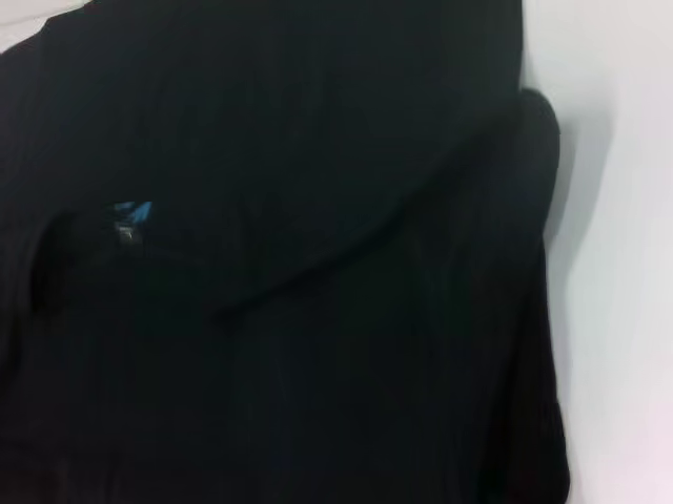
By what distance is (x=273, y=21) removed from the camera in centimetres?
43.2

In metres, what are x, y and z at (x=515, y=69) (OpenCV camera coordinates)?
(0.086, -0.092, 0.320)

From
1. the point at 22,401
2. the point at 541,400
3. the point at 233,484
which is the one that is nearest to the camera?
the point at 541,400

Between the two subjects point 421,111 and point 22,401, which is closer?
point 421,111

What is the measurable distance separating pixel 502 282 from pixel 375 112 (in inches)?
5.07

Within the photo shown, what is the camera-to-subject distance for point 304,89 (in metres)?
0.393

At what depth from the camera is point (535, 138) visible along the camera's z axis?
300 millimetres

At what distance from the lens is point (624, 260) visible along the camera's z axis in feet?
0.855

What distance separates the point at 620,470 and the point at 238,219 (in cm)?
23.9

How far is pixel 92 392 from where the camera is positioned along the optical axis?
15.33 inches

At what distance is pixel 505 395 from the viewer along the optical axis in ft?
0.880

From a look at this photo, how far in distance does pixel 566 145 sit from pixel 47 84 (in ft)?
1.500

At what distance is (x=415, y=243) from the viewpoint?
0.312m

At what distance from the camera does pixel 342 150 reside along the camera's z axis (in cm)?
36.0

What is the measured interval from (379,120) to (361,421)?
0.539 feet

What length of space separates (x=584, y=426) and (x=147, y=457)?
22.8 centimetres

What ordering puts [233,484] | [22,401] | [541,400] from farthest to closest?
[22,401] > [233,484] > [541,400]

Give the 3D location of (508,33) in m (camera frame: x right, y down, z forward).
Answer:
(0.085, -0.114, 0.331)

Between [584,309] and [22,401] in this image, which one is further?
[22,401]

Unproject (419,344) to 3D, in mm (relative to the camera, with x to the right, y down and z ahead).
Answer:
(35, 42, 291)

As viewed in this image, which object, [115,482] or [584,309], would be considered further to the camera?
[115,482]

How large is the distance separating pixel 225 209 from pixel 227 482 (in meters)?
0.158

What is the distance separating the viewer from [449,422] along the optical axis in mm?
270
